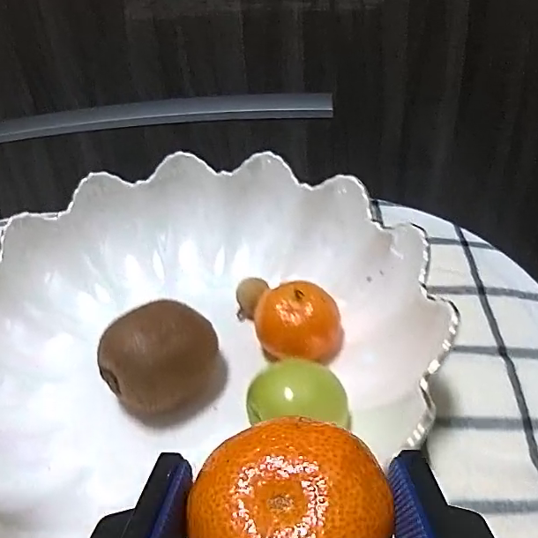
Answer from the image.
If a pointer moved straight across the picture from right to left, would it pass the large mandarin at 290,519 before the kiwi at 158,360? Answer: Yes.
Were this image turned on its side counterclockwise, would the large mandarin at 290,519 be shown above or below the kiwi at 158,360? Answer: Above.
